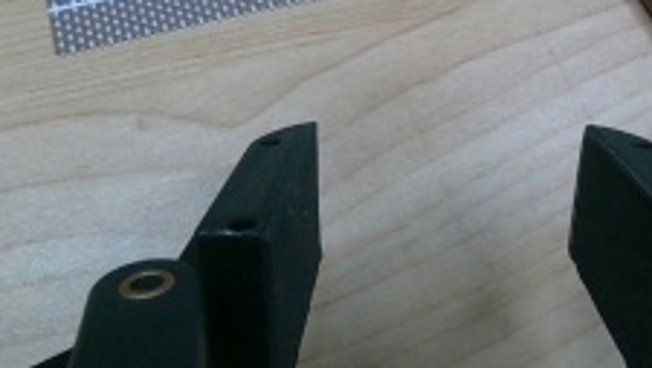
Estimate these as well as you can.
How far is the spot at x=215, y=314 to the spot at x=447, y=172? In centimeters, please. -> approx. 6.5cm
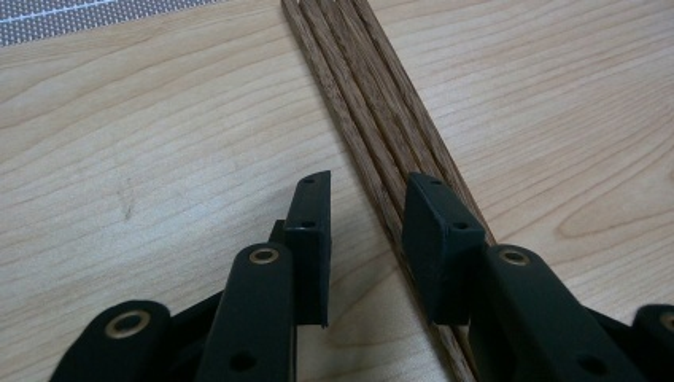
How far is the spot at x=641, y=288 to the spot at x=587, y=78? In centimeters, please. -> approx. 9.1cm
